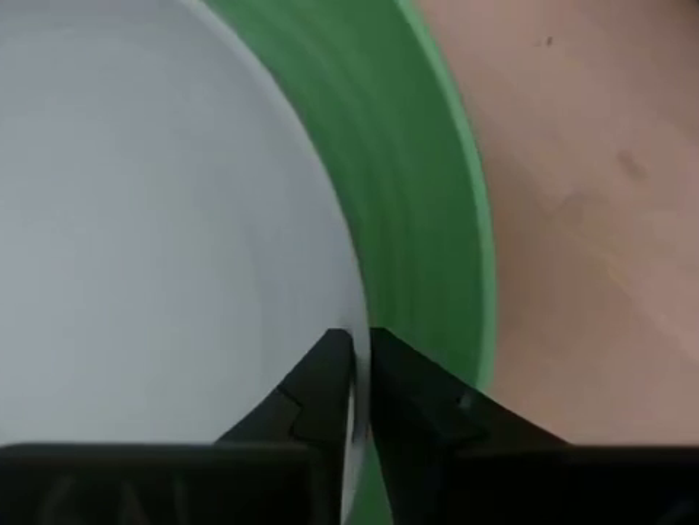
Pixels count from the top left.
> distance camera pixel (379, 241)
Answer in meters.
0.154 meters.
> Quick one: depth of pixel (174, 353) in meters?
0.154 meters.
> Tell me if pixel (417, 505) is farther away than pixel (232, 102).
No.
> How far is pixel (475, 400) from me, looking through this camera in meters?
0.071 meters.
